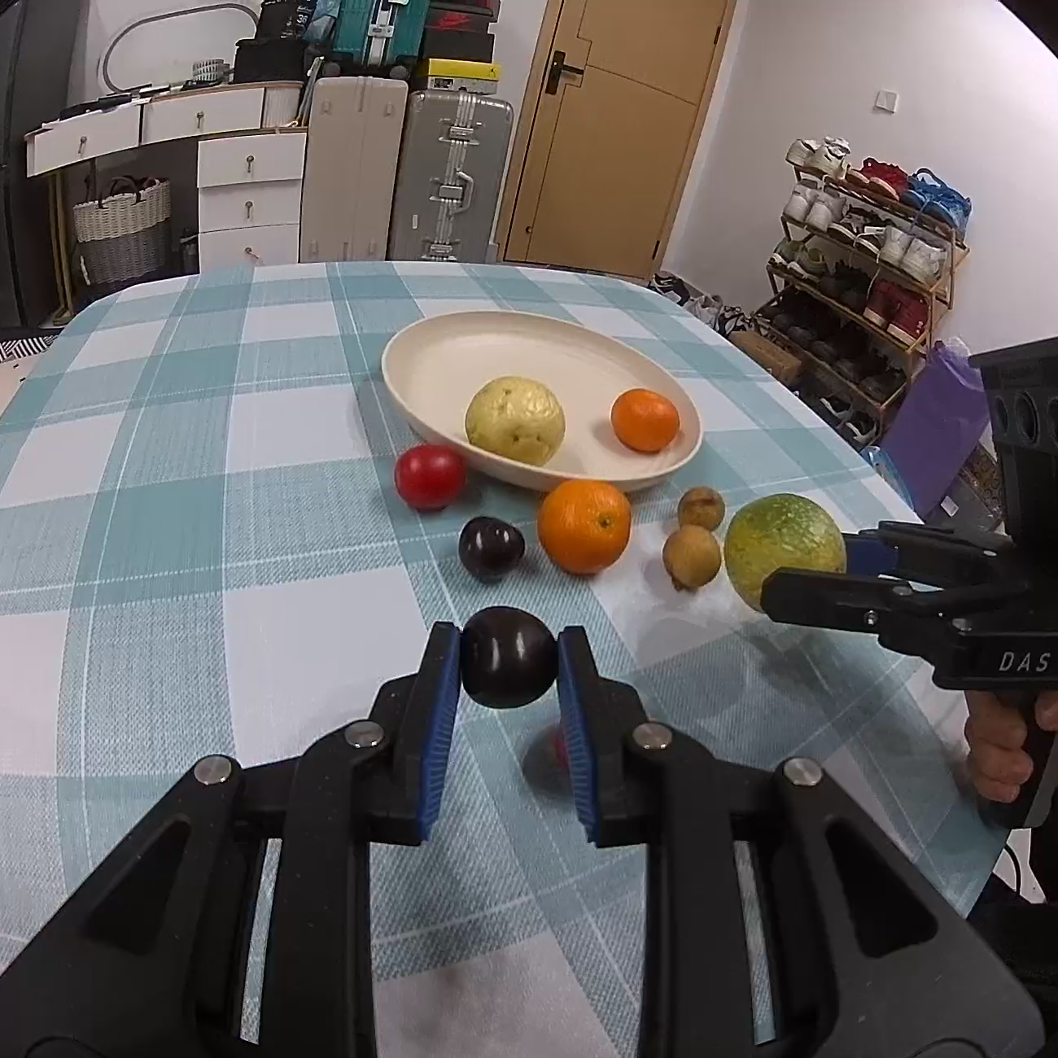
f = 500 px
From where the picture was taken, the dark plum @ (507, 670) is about 11.0 centimetres away.
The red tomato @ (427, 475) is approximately 3.2 centimetres in width.
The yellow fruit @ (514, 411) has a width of 4.6 centimetres.
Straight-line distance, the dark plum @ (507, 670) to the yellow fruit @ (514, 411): 13.5 centimetres.
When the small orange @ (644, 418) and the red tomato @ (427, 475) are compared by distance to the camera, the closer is the red tomato.
